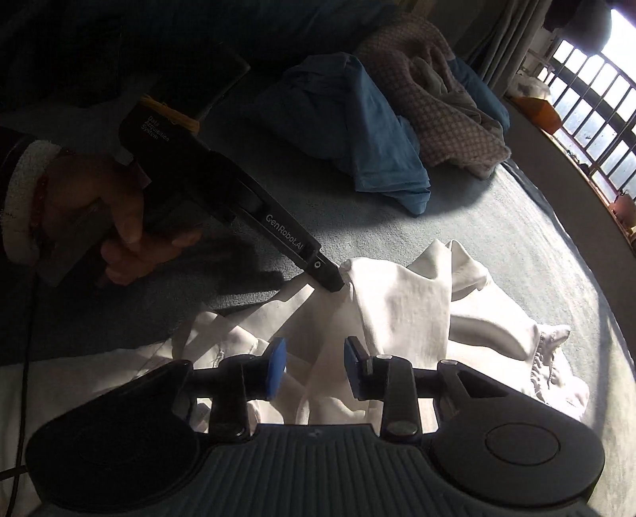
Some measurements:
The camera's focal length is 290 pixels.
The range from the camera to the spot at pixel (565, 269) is 0.480 m.
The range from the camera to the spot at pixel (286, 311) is 0.207 m.
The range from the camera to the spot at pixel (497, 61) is 0.932 m.
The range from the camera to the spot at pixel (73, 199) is 0.123 m.
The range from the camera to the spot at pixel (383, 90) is 0.408 m.
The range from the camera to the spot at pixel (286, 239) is 0.166 m.
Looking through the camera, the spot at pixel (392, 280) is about 0.239 m away.
